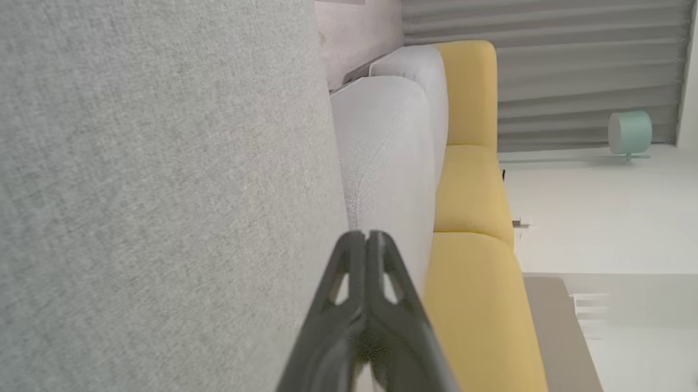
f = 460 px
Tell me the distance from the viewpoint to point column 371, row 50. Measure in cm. Approximately 232 centimeters.
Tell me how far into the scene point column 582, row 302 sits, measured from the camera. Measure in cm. Approximately 191 centimeters.
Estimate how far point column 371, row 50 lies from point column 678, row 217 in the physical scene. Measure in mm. Approximately 1815 millimeters.
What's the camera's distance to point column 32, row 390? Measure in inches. Approximately 5 inches.
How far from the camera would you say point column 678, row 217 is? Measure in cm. Approximately 227 centimeters.
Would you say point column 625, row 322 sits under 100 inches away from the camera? Yes.
